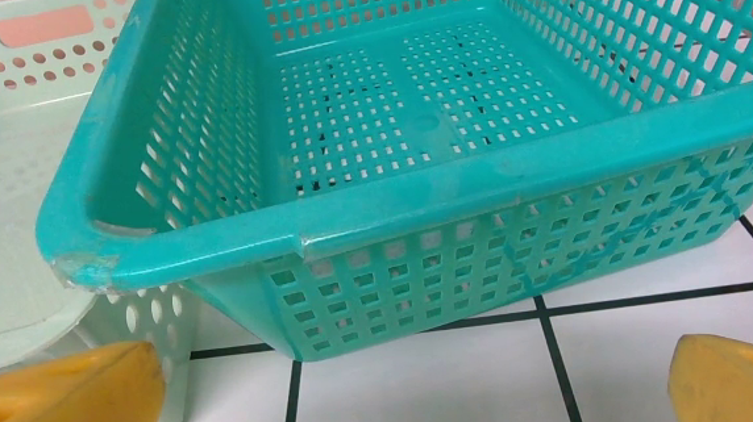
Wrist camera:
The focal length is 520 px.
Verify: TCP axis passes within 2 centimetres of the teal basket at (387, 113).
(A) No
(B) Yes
(A)
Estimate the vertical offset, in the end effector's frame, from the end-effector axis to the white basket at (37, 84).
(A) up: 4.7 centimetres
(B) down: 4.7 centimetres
(B)
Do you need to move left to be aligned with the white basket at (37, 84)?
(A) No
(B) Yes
(B)
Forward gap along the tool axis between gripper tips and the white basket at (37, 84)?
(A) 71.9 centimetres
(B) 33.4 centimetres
(B)
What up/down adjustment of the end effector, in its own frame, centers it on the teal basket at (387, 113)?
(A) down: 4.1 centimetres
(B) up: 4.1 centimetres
(A)
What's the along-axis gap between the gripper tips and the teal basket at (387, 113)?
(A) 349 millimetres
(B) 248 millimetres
(B)
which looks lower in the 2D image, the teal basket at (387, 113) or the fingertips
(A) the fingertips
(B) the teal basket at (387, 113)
(A)
